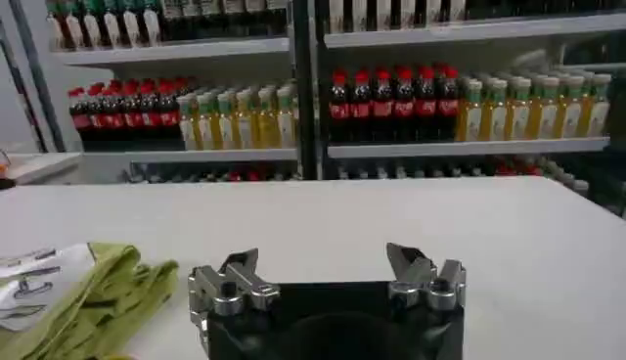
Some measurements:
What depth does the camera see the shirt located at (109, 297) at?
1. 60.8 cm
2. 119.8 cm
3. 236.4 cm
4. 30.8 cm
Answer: 4
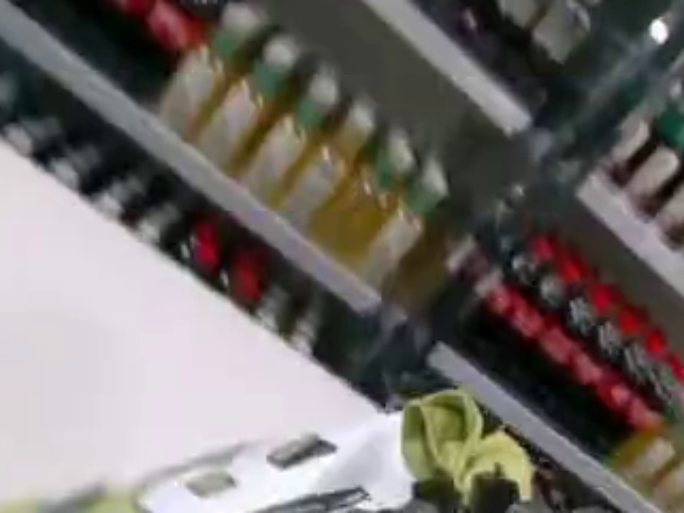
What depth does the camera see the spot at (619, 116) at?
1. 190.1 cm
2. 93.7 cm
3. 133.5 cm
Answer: 2
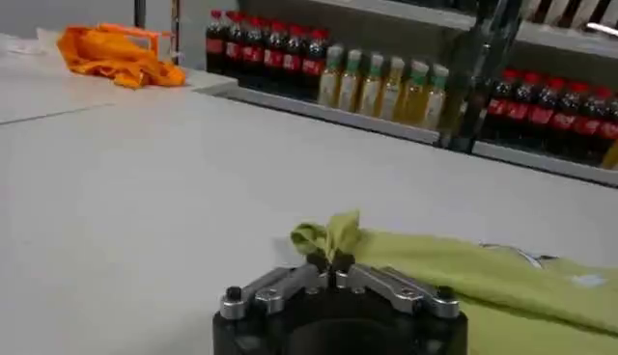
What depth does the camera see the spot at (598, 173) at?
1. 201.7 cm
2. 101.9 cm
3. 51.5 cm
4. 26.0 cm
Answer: 2
